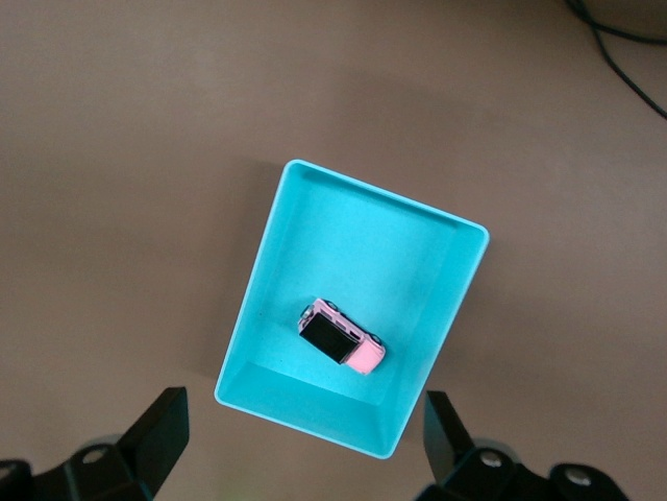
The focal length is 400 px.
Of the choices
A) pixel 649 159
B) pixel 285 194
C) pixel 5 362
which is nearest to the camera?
pixel 285 194

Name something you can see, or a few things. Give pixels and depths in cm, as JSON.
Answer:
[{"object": "bin", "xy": [272, 281], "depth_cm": 55.7}]

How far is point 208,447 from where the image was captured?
0.611 meters

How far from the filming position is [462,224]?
48.4 centimetres

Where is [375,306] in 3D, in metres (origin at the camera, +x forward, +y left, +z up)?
(0.558, -0.055, -0.075)

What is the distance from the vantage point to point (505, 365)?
56.2 cm

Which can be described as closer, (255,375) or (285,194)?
(285,194)

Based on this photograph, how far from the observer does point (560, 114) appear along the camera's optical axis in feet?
1.634

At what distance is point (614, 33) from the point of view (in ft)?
1.569

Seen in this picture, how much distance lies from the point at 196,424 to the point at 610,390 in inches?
23.65

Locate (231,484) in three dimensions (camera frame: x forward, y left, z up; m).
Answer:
(0.621, 0.162, -0.361)

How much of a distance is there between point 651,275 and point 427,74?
1.296ft

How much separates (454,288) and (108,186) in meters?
0.473

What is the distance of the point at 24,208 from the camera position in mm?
557

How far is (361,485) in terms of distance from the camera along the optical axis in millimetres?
610

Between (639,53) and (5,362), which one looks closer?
(639,53)

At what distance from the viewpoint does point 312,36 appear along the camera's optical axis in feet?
1.629

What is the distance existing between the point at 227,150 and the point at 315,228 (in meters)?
0.153
